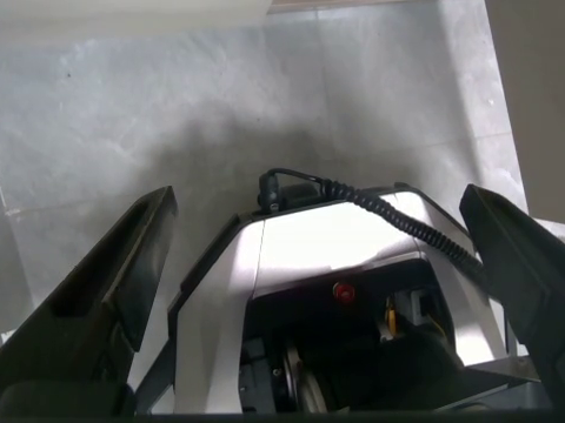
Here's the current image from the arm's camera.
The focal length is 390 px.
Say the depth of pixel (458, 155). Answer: Around 0.782 metres
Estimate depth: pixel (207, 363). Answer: Around 0.501 metres
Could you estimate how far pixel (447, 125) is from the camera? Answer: Around 0.766 metres
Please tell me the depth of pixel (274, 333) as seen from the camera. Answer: Around 0.536 metres
